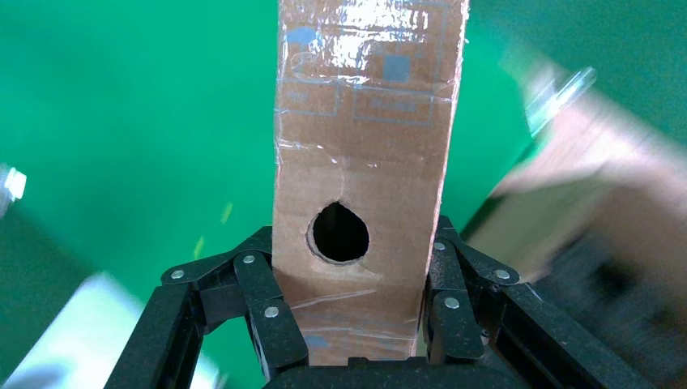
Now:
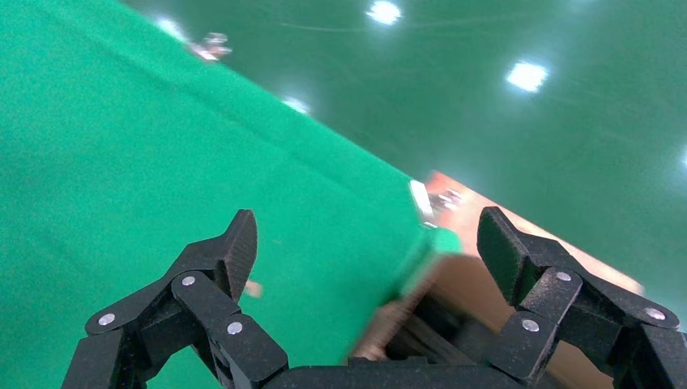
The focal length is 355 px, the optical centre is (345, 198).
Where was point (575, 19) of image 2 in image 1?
out of view
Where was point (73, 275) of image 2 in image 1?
[147, 189]
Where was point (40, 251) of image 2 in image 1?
[107, 165]
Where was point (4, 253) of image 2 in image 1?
[72, 167]
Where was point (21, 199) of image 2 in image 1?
[71, 109]
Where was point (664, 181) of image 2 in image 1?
out of view
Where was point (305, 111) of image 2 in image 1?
out of view
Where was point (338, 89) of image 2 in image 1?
out of view
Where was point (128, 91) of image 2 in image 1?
out of view
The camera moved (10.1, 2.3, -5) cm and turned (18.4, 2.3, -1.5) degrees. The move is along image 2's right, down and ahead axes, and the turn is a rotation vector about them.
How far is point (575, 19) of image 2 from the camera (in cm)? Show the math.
In image 1: out of view, so can't triangulate
Depth ≈ 67.0 cm
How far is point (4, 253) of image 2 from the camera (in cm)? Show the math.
In image 1: (72, 167)
Lens distortion: small
Without the rotation = (72, 167) rotated by (-18.4, -2.3, 1.5) degrees = (42, 276)
Shift in x = 42 − 4 = 38 px
Pixels from centre = 42 − 345 = -303 px
Depth = (focal length × move right − pixels from centre × move ahead) / shift = (355 × 10.1 − (-303) × (-5)) / 38 = (3585.5 − 1515) / 38 = 2070.5 / 38 = 54.5 cm
